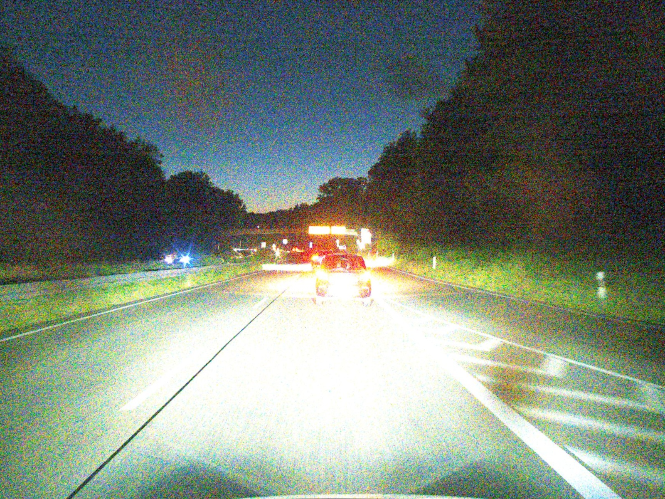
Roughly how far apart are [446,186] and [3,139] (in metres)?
31.4

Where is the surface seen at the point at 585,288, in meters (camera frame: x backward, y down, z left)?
(-20.21, 1.11, -7.62)

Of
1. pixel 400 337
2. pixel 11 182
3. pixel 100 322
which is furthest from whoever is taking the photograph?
pixel 11 182

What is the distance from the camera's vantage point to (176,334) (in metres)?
12.5

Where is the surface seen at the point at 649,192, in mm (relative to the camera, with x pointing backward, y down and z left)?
(-23605, -1904, -11162)

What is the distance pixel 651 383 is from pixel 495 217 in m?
31.6

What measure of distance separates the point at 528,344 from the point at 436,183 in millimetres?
31359

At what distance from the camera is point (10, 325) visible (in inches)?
517

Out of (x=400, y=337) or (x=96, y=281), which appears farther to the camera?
(x=96, y=281)

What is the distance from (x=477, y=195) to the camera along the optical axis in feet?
106

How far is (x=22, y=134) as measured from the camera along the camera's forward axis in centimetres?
5758

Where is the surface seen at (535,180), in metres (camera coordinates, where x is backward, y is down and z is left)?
(-24.60, -2.41, -7.43)

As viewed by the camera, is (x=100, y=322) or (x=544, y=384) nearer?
(x=544, y=384)

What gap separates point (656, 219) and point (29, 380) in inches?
812

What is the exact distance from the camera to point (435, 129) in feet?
150

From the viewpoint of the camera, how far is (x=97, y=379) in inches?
313

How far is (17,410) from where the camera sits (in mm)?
6389

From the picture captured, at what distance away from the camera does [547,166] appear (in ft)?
84.6

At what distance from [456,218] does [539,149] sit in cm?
2236

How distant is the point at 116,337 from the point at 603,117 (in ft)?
62.1

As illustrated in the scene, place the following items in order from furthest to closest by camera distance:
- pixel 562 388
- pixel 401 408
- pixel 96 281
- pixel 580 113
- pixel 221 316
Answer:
pixel 580 113
pixel 96 281
pixel 221 316
pixel 562 388
pixel 401 408

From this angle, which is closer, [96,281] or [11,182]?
[96,281]

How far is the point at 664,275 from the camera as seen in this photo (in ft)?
69.8
